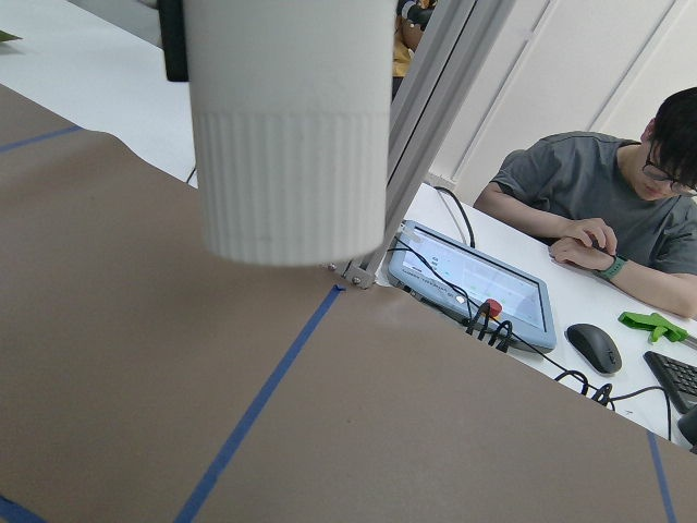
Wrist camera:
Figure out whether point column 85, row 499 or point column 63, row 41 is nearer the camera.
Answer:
point column 85, row 499
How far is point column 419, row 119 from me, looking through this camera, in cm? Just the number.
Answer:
49.3
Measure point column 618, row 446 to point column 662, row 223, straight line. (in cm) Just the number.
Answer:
91.2
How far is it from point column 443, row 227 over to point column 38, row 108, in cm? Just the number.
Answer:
75.8
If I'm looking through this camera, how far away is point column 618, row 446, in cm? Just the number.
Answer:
54.5
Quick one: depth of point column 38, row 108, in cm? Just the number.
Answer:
65.1
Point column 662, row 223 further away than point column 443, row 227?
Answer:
yes
